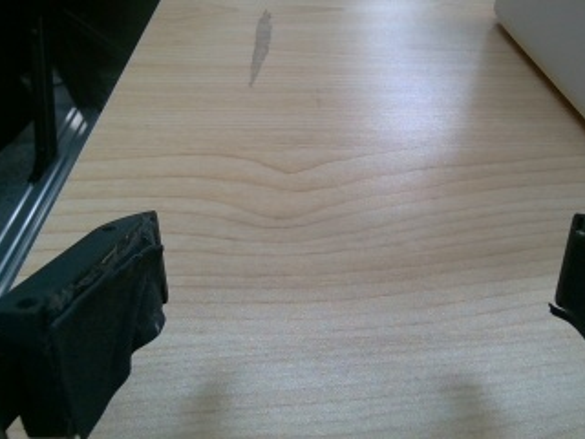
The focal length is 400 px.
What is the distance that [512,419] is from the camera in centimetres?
10.6

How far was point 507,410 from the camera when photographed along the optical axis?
0.108 meters

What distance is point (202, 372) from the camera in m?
0.119

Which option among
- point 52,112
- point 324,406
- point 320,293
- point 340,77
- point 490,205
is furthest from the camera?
point 52,112

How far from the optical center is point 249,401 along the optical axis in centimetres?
11.3

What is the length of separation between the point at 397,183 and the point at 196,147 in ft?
0.304

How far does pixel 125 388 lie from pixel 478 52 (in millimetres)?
261

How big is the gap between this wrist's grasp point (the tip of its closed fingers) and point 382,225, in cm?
4.6

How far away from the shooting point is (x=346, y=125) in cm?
19.6

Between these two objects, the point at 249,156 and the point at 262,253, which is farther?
the point at 249,156

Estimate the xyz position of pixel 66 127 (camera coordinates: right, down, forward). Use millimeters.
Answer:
(-755, -310, 1383)

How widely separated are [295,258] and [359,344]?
0.039 meters

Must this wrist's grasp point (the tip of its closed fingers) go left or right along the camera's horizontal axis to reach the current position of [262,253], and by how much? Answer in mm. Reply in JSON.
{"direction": "left", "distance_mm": 28}

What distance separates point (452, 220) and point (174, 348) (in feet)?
0.365

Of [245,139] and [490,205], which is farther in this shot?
[245,139]

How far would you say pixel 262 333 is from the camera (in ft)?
0.413

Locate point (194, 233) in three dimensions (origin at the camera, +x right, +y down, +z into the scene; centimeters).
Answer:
(-3.7, 0.5, 15.3)

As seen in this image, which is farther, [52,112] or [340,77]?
[52,112]

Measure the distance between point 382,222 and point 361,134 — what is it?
2.20 inches

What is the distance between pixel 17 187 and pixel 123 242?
136.8 centimetres

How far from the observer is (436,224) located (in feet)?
0.502

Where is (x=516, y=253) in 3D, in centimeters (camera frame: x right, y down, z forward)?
(8.4, 1.3, 14.3)

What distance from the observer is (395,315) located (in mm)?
128

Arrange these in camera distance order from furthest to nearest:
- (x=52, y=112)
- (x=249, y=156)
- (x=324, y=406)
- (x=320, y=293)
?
(x=52, y=112) > (x=249, y=156) > (x=320, y=293) > (x=324, y=406)

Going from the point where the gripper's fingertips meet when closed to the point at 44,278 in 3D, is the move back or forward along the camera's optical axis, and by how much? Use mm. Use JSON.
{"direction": "back", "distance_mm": 47}

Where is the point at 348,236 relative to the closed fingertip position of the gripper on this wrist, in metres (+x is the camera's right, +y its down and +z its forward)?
(0.004, 0.005, 0.039)

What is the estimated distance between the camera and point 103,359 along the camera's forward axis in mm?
69
